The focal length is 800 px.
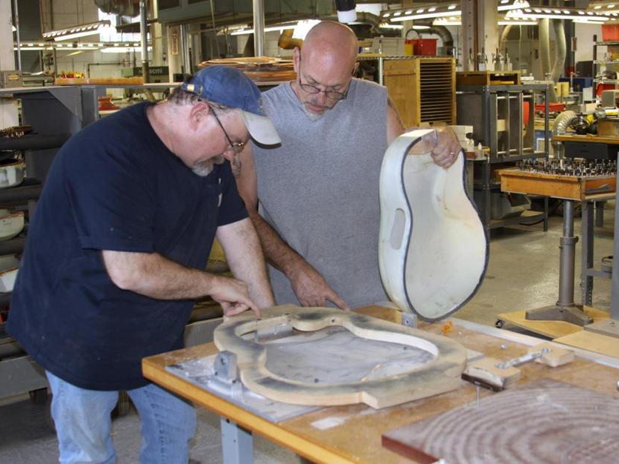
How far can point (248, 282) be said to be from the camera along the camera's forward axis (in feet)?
6.37

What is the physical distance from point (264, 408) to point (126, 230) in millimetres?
485

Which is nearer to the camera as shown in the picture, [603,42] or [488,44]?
[488,44]

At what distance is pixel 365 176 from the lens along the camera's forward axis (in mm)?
2128

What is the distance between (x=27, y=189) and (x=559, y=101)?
859cm

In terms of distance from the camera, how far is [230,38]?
551 inches

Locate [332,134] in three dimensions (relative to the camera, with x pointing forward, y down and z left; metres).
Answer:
(2.09, -0.25, -0.06)

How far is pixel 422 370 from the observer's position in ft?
4.25

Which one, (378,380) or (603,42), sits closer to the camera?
(378,380)

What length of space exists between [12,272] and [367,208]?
1.50 m

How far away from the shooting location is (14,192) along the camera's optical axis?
2835 millimetres

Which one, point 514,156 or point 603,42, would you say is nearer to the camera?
point 514,156

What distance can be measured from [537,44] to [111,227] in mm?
16286

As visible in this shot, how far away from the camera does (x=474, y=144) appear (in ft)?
19.4

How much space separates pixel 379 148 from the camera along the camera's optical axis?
2.15 meters

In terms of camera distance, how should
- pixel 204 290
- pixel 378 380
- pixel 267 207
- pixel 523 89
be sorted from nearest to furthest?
pixel 378 380 → pixel 204 290 → pixel 267 207 → pixel 523 89

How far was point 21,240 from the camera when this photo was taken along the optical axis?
2.89 meters

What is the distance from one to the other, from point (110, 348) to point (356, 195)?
78 cm

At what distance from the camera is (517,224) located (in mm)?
6976

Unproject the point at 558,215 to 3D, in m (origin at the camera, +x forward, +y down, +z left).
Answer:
(7.38, -0.15, -2.31)

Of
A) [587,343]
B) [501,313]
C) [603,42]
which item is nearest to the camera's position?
[587,343]

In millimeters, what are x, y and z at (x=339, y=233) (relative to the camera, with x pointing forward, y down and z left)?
(2116, 3, -80)

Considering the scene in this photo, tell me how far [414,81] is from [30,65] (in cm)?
1122
